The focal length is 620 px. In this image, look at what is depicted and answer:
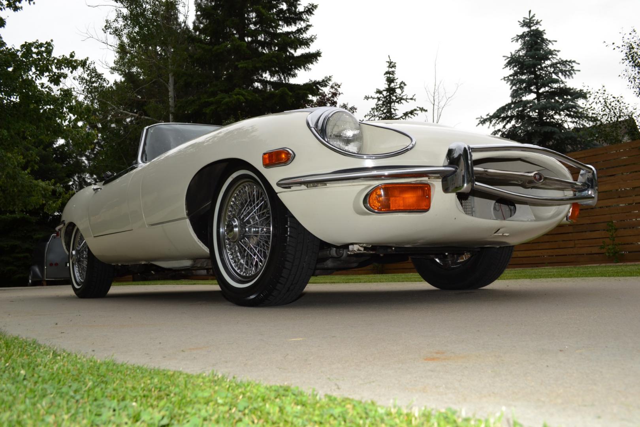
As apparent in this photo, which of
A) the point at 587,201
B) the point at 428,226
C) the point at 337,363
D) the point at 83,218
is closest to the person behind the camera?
the point at 337,363

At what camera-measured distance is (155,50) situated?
31172 millimetres

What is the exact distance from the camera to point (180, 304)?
532 centimetres

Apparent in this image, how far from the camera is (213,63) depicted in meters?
26.0

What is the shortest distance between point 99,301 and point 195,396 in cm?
473

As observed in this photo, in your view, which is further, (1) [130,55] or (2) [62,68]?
(1) [130,55]

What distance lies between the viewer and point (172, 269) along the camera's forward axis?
5539 mm

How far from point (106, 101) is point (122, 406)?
2859 centimetres

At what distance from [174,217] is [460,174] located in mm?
2286

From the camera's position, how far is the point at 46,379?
1.92 meters

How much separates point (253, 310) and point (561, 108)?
24.5 meters

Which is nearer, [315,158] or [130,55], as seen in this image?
[315,158]

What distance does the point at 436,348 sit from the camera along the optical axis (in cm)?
246

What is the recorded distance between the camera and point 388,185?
3.61 m

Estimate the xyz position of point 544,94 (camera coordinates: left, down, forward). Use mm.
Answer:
(-9541, -5034, 26469)

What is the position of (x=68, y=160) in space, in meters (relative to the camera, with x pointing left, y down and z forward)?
(13.49, -2.85, 33.53)

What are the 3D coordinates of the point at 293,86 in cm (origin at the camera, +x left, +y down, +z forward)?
(111, -530, 2603)

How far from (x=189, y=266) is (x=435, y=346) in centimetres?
309

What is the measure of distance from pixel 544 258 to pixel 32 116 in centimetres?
1358

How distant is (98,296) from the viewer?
263 inches

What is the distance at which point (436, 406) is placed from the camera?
1591 mm

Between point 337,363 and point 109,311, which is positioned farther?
point 109,311

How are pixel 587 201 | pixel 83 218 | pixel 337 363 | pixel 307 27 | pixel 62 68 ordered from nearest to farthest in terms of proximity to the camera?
1. pixel 337 363
2. pixel 587 201
3. pixel 83 218
4. pixel 62 68
5. pixel 307 27
